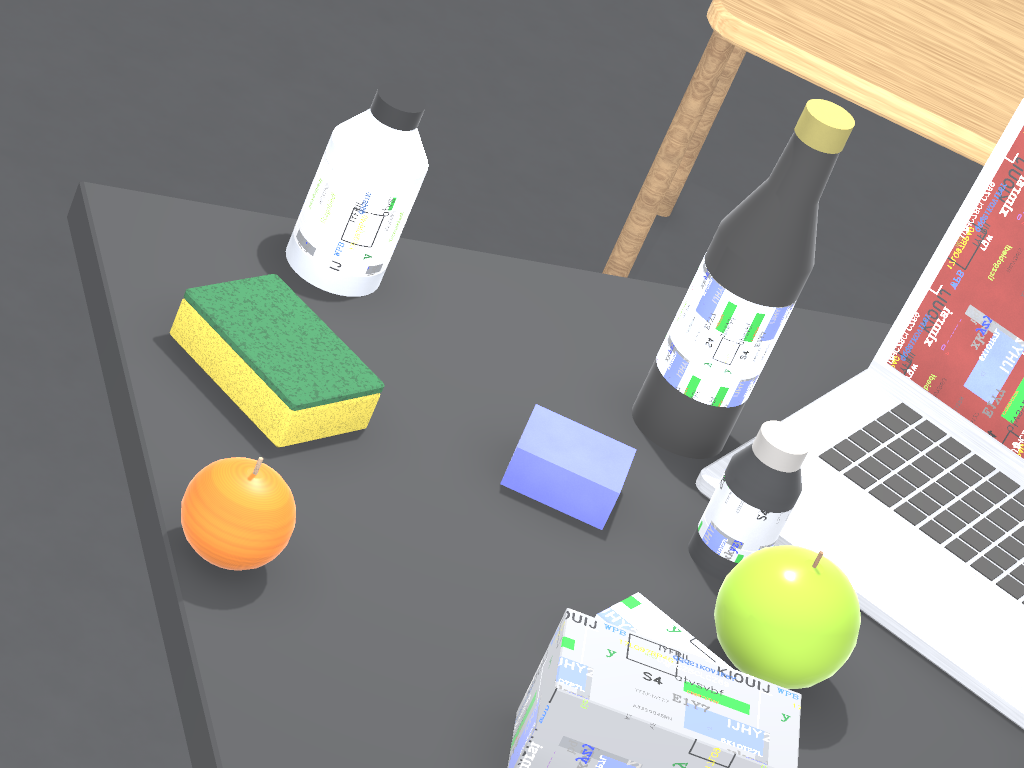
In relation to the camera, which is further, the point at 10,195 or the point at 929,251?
the point at 929,251

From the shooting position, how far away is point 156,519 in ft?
6.082

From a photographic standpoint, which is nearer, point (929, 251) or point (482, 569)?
point (482, 569)

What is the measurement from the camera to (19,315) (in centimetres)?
365.4

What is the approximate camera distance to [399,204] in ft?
6.758

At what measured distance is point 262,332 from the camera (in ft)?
6.444

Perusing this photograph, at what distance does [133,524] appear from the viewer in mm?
3438

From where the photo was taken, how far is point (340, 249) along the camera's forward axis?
2.070 meters

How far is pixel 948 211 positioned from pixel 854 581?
2648 millimetres

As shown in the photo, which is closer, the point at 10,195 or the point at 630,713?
the point at 630,713

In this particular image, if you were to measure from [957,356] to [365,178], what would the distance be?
0.409 meters

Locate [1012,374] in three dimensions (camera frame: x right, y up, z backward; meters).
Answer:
(0.312, 0.006, -2.178)

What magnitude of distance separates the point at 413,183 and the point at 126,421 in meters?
0.243

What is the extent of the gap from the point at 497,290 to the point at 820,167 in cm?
25.8

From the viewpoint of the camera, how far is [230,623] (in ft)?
5.901

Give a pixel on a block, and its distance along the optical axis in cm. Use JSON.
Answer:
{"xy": [569, 467], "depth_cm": 197.8}

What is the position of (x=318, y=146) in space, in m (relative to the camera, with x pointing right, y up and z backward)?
(-0.230, 0.283, -4.157)

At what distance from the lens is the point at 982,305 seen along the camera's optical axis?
7.152 ft
